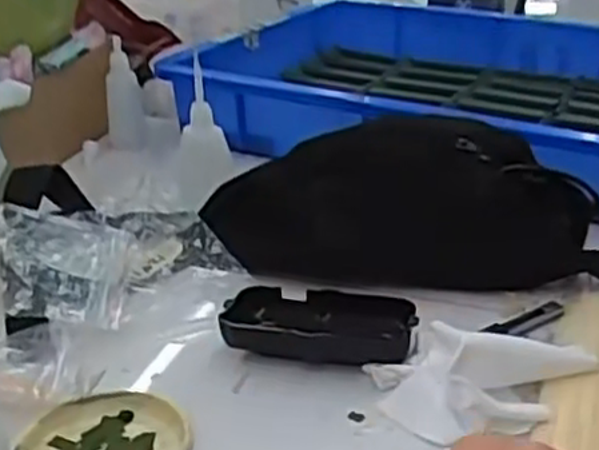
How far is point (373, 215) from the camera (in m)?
0.551
